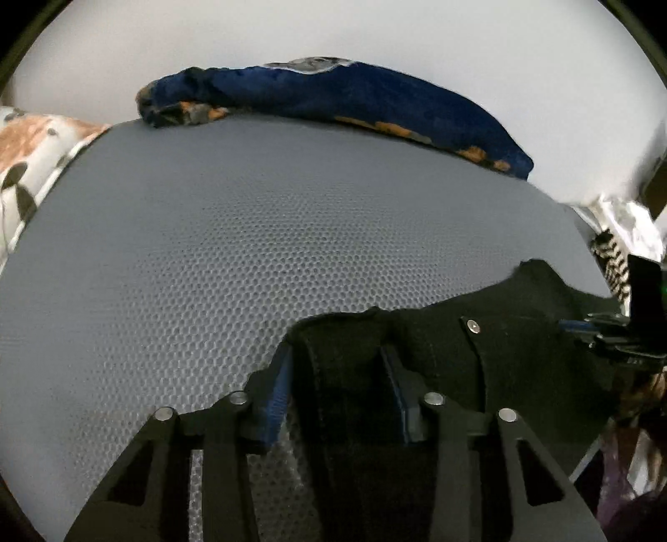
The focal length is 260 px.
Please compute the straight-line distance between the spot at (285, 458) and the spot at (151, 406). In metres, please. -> 0.088
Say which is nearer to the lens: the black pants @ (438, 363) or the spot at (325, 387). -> spot at (325, 387)
